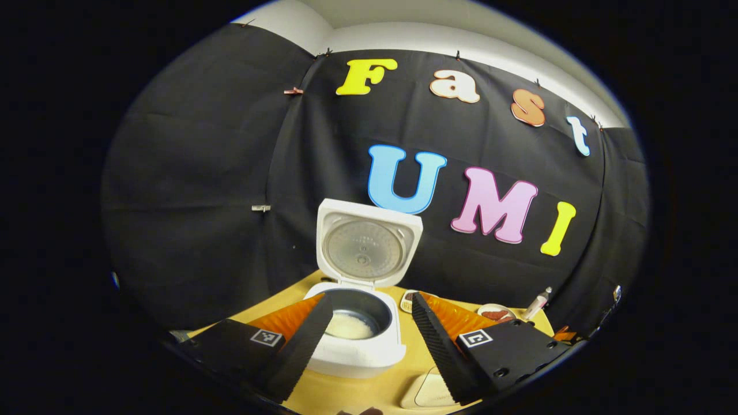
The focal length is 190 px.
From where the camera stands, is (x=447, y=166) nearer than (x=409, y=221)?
No

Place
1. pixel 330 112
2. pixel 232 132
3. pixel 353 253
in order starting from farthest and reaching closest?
pixel 330 112, pixel 232 132, pixel 353 253

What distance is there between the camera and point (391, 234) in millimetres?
423

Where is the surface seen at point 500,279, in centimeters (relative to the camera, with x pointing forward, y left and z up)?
(67.1, -62.2, -36.4)

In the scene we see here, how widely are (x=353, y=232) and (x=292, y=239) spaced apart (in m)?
0.632

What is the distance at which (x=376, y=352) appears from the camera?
0.229m

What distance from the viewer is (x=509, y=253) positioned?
25.55 inches

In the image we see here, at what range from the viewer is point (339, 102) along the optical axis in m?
0.777

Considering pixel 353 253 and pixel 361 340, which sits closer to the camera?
pixel 361 340

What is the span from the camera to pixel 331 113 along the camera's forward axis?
2.609 feet

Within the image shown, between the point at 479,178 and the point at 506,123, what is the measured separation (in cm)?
34.4

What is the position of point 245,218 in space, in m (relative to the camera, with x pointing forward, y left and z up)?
(0.764, 0.618, -0.032)

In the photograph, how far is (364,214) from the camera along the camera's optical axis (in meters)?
0.392

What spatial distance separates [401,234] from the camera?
41.6cm

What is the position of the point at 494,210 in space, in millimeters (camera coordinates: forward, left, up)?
(651, -521, 12)

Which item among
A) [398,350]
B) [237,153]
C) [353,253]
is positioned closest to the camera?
[398,350]

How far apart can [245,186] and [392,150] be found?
709mm

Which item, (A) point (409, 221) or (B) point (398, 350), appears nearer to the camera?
(B) point (398, 350)

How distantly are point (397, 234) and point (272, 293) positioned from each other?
3.136ft

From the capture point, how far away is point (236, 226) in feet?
2.356

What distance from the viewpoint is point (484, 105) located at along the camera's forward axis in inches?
22.79

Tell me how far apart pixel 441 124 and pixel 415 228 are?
0.580 meters

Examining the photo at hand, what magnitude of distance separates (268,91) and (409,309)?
1.286m
